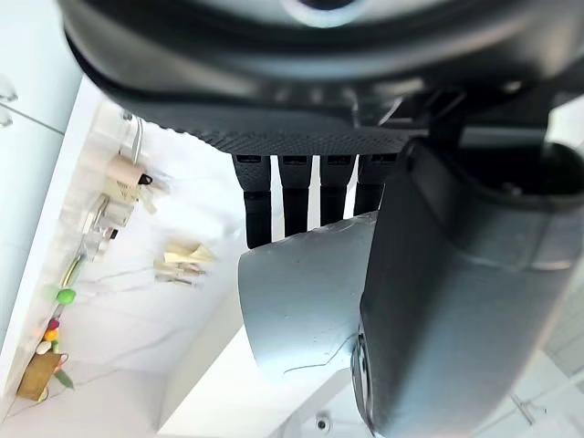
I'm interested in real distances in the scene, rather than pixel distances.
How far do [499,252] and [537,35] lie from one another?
0.030 m

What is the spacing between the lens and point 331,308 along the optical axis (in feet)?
0.323

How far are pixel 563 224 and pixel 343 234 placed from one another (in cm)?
8.1

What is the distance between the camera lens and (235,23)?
0.041 metres

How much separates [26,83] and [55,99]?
6.4 centimetres

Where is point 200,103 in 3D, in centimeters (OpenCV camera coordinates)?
(-2.0, -2.5, 5.3)

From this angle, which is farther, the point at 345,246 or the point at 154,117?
the point at 345,246

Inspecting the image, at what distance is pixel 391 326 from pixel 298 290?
0.149ft

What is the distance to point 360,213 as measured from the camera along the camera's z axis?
139mm

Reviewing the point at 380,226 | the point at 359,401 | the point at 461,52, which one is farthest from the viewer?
the point at 359,401

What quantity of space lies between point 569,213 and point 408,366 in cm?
3.8

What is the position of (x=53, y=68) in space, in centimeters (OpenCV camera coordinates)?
(-58.0, -38.0, 62.2)

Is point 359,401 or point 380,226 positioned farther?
point 359,401

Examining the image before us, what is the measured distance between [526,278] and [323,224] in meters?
0.105

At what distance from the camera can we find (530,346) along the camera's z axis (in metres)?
0.049

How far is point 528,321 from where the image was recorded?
45 millimetres

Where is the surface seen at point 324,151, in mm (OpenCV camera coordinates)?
(6, -24, 79)

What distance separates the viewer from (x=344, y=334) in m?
0.100

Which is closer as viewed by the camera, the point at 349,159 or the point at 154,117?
the point at 154,117

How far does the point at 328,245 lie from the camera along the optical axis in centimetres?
11.2

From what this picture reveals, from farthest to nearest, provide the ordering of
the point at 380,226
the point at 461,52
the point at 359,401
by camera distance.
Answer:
1. the point at 359,401
2. the point at 380,226
3. the point at 461,52

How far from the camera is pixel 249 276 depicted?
113 millimetres

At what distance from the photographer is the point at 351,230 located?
0.383ft
